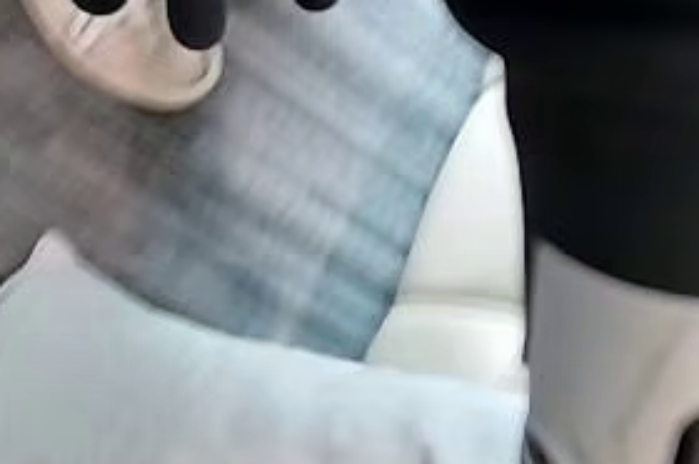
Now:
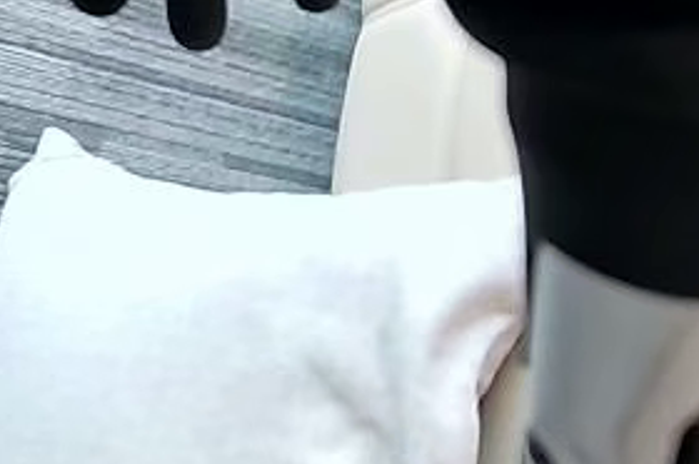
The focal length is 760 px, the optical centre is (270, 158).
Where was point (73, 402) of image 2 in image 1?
[114, 333]
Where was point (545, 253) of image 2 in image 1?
on the gripper
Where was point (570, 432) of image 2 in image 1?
on the gripper
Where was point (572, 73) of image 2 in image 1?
on the gripper
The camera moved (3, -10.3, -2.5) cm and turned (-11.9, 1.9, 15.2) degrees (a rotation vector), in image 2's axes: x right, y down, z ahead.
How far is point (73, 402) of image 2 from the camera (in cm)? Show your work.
In image 1: (114, 333)
Lens distortion: small
Corrected for the turn = (114, 333) rotated by (11.9, -1.9, -15.2) degrees = (123, 211)
Disparity in y = 211 − 402 = -191 px
Pixels from centre = 211 − 158 = 53 px
Depth = (focal length × move down − pixels from centre × move ahead) / disparity = (760 × (-10.3) − 53 × (-2.5)) / (-191) = (-7828 − (-132.5)) / (-191) = -7695.5 / (-191) = 40.3 cm
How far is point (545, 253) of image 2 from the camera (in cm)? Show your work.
In image 1: it moves with the camera, so can't triangulate
Depth by eye ≈ 7.5 cm
